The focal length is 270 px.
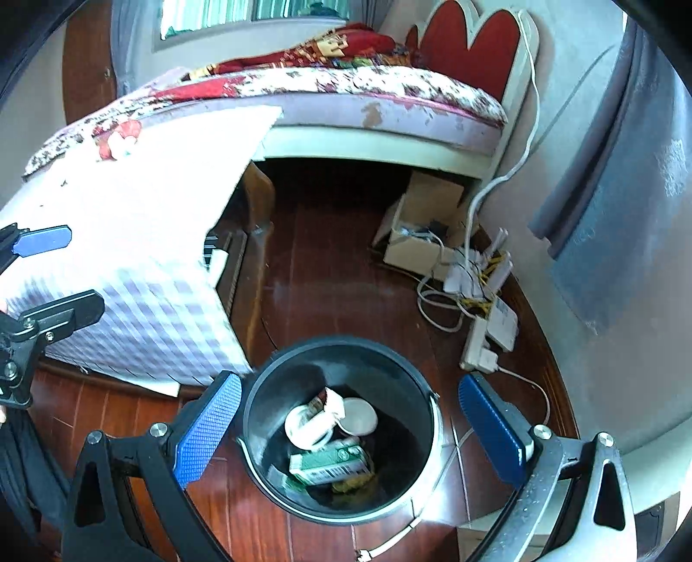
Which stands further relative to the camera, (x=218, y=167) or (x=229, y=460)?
(x=229, y=460)

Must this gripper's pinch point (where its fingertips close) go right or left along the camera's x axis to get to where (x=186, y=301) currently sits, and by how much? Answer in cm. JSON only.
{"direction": "left", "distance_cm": 13.8}

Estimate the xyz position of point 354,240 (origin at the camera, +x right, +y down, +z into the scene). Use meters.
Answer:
(0.020, -0.191, 0.858)

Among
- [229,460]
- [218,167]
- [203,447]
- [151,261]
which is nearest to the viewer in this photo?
[203,447]

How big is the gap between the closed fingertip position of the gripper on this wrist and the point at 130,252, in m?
0.19

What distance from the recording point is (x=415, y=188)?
33.41 inches

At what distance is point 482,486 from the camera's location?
413 mm

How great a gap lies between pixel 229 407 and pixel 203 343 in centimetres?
18.4

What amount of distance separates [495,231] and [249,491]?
1.01m

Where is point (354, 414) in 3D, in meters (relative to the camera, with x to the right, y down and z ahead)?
(0.010, 0.201, 0.434)

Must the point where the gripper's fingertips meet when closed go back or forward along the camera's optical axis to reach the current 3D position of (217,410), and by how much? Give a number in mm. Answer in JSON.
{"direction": "back", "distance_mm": 42}

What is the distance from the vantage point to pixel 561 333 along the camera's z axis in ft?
1.75

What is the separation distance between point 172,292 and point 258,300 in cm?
38.9

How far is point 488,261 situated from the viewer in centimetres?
79.3

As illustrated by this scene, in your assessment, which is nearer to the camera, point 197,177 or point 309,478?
point 197,177

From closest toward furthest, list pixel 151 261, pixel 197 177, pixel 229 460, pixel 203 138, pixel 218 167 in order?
pixel 151 261, pixel 197 177, pixel 218 167, pixel 203 138, pixel 229 460

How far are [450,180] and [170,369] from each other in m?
0.95

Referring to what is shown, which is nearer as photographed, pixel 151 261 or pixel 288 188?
pixel 151 261

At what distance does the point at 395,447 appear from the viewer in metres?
0.39

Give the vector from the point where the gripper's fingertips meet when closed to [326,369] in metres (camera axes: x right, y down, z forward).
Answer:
(-0.034, 0.073, 0.273)

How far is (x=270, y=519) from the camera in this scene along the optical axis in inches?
13.86

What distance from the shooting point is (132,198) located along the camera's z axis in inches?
7.50

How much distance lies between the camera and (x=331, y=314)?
66.5 cm

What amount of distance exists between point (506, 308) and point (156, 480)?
827 mm

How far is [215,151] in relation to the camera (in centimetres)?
26.9

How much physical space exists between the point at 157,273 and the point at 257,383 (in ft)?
0.59

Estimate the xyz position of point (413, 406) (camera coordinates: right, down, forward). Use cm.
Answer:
(8.9, 14.7, 33.7)
